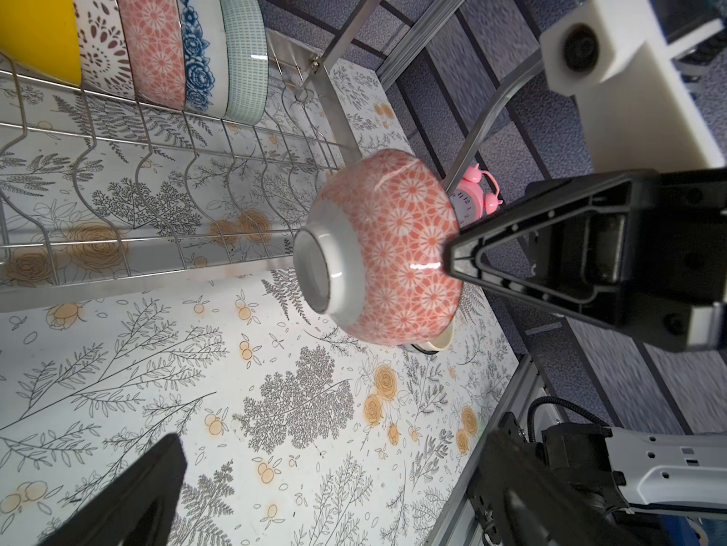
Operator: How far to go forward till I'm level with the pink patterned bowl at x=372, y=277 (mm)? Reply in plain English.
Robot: The gripper's remaining advance to be level with the pink patterned bowl at x=372, y=277 is 67 millimeters.
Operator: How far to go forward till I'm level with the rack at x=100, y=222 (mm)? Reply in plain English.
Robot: The gripper's remaining advance to be level with the rack at x=100, y=222 is 177 millimeters.
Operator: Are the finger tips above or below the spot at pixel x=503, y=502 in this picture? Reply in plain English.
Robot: The finger tips appear above the spot at pixel x=503, y=502 in the picture.
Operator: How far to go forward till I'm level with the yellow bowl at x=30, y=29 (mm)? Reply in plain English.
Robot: The gripper's remaining advance to be level with the yellow bowl at x=30, y=29 is 165 millimeters.
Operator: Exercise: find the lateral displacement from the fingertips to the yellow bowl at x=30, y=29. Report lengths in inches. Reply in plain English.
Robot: Lining my fingers up with the yellow bowl at x=30, y=29 takes a sideways move of 7.1 inches left.
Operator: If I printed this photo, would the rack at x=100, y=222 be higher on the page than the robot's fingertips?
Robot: Yes.
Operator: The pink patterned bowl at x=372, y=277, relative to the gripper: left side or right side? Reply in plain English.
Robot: In this image, the pink patterned bowl at x=372, y=277 sits on the gripper's right.
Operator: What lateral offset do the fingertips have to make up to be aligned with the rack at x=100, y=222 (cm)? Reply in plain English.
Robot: The arm's lateral step to align the jaws with the rack at x=100, y=222 is 18.7 centimeters left.
